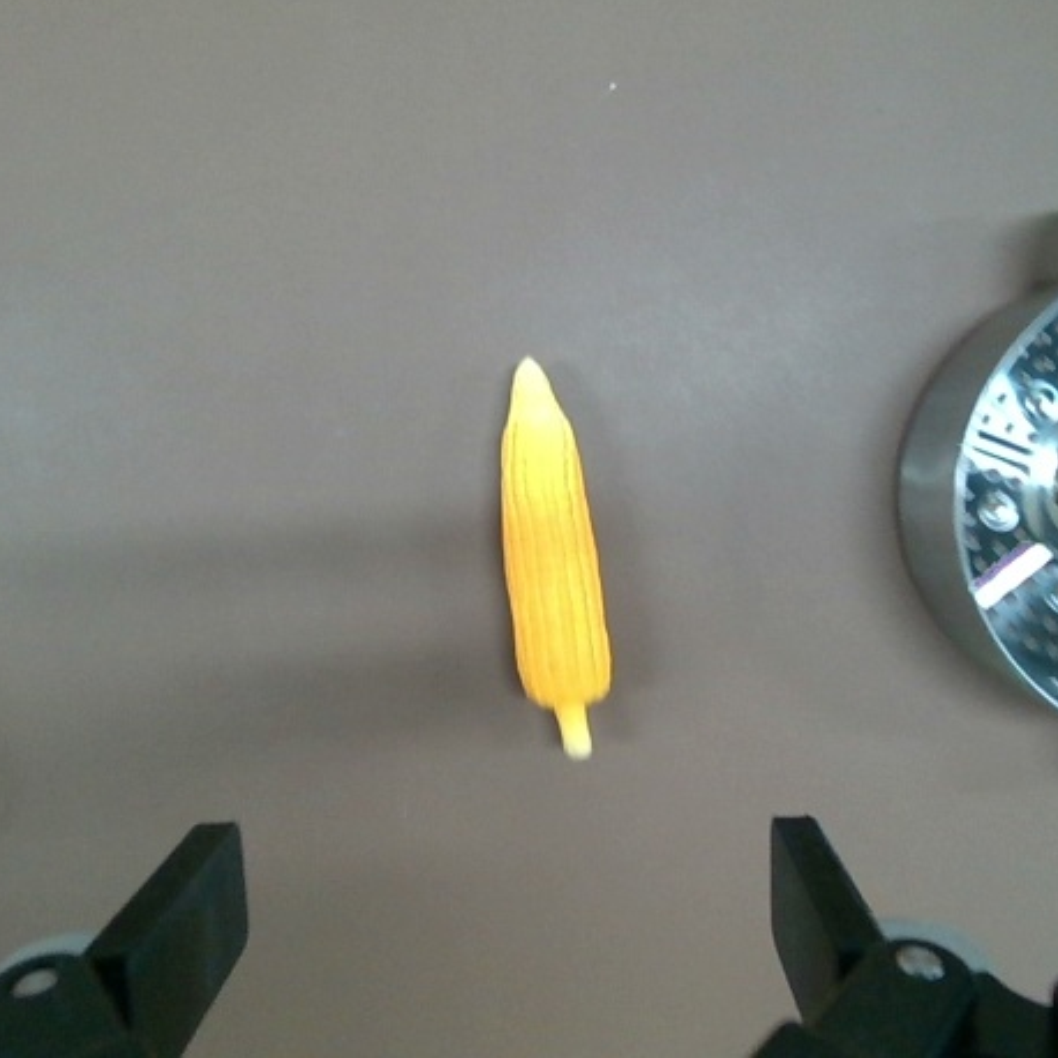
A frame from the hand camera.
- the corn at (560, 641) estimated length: 0.212 meters
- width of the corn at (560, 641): 0.047 meters
